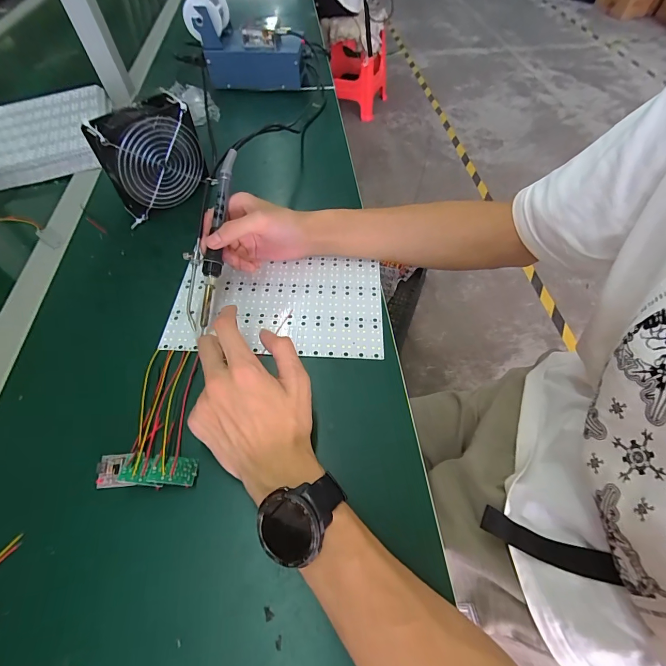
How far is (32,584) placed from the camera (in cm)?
25.8

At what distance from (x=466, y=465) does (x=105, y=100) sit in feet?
2.893

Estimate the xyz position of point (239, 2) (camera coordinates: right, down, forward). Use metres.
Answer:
(-0.324, -1.152, 1.176)

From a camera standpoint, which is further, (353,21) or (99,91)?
(353,21)

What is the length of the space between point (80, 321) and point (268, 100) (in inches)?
22.33

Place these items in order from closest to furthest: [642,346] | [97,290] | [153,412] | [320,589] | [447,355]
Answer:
[320,589]
[642,346]
[153,412]
[97,290]
[447,355]

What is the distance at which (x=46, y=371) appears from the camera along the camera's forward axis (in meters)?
0.363

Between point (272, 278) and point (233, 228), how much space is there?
0.084 m

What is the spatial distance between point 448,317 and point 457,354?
5.99 inches

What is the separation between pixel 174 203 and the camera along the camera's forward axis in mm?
480

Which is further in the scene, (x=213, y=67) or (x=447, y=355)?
(x=447, y=355)

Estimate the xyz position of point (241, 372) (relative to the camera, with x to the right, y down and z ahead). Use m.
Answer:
(-0.071, 0.030, 0.272)

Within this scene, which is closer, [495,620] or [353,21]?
[495,620]

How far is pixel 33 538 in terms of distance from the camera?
0.275 metres

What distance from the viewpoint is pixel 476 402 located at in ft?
1.607

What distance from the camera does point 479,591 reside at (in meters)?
0.376

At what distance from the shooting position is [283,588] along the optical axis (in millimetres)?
263

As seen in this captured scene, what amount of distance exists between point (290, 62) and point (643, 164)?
2.018 ft

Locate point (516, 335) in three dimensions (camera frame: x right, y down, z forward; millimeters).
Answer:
(652, 5, 1253)

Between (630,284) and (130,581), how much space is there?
47.3cm

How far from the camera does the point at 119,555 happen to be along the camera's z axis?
26.7 centimetres

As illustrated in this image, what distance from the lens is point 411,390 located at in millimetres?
1129

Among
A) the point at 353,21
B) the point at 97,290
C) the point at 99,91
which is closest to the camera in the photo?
the point at 97,290
